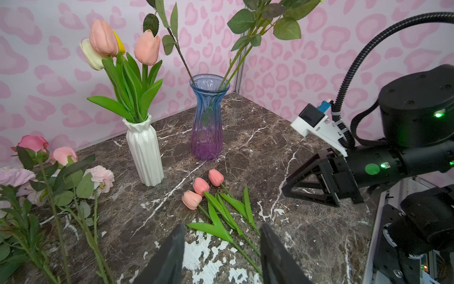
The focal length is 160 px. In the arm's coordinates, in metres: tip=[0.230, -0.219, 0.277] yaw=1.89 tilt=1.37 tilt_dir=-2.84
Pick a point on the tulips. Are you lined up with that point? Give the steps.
Tulips: at (201, 187)
Where the gripper would land if lowered straight down: below the picture
Offset right in the picture ≈ -0.029 m
Offset up in the picture ≈ 0.199 m
Picture right, in the arm's axes = (cos(yaw), sin(yaw)) = (cos(1.89), sin(1.89)) = (-0.314, 0.949)
Picture up, in the arm's axes = (-sin(yaw), cos(yaw)) = (-0.949, -0.314)
Move = offset right · picture right + offset up · picture up = -0.029 · (-0.314, 0.949) + 0.199 · (-0.949, -0.314) = (-0.180, -0.090) m
Target = tip + move = (0.230, -0.219) + (-0.180, -0.090) = (0.050, -0.309) m
Length of the move = √((-0.180)² + (-0.090)²) = 0.201 m
Lined up (within 0.02 m)? 0.201 ≥ 0.02, so no
